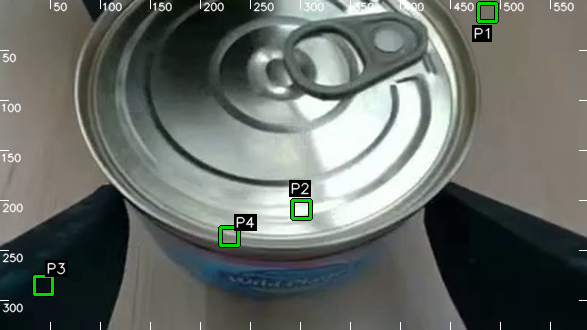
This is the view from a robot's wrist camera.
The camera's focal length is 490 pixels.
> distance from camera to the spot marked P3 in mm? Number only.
67
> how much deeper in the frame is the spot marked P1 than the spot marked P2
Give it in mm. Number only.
91
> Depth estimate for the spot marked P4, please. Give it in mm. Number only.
89
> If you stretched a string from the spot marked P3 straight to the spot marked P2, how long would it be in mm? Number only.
46
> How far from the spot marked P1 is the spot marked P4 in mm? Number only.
143
